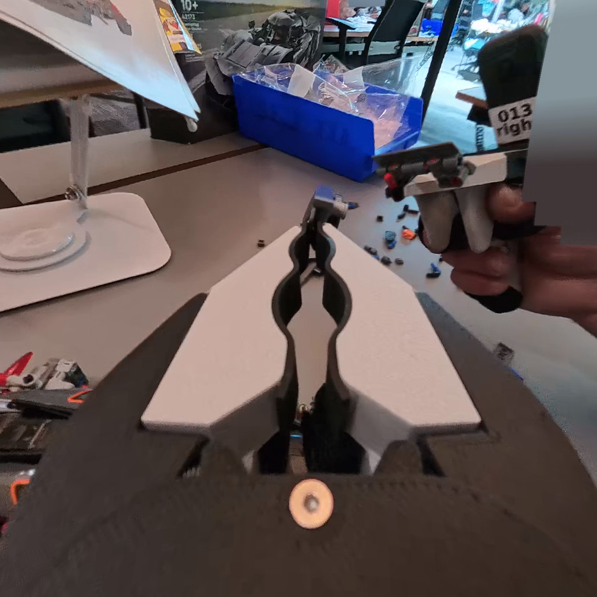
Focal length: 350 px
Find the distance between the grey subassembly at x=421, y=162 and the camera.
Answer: 6 inches
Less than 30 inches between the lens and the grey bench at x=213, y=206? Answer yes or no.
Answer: yes
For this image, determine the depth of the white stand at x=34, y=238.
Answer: 14 inches
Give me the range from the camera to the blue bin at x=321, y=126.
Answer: 20 inches
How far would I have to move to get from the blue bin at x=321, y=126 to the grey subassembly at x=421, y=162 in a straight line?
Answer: 16 inches
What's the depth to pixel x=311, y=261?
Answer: 14 inches
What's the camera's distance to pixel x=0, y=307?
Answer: 12 inches
